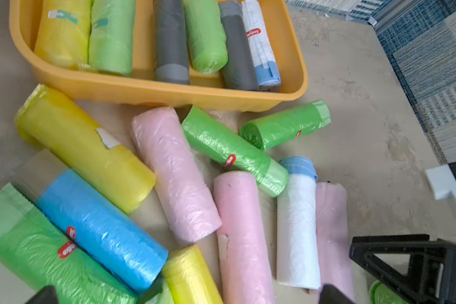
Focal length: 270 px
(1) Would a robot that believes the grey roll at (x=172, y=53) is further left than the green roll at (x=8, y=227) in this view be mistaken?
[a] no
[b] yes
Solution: b
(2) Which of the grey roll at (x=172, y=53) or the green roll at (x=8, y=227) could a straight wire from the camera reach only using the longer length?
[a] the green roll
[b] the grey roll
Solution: b
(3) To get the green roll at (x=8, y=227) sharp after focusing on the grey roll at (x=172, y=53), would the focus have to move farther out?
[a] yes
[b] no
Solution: b
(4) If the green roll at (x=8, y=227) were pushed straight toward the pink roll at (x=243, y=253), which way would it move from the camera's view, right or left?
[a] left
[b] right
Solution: b
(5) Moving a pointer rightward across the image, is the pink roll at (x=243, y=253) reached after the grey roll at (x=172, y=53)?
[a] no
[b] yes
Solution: b
